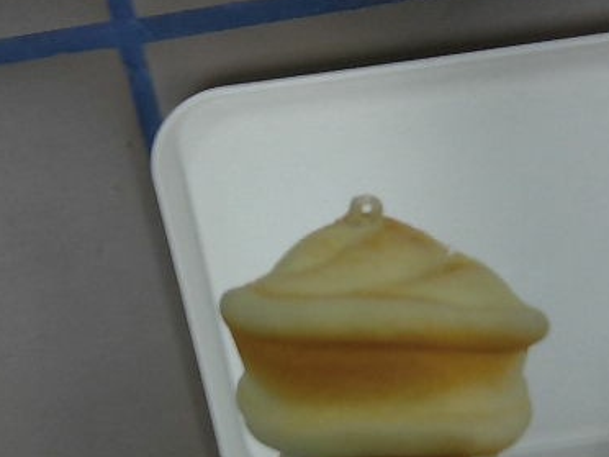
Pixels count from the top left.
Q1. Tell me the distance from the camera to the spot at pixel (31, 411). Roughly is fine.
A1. ~380 mm

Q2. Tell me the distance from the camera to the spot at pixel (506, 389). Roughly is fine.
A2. ~139 mm

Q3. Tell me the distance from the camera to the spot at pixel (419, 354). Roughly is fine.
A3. ~133 mm

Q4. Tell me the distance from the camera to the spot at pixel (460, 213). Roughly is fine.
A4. ~345 mm

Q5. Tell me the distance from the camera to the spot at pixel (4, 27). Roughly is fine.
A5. ~307 mm

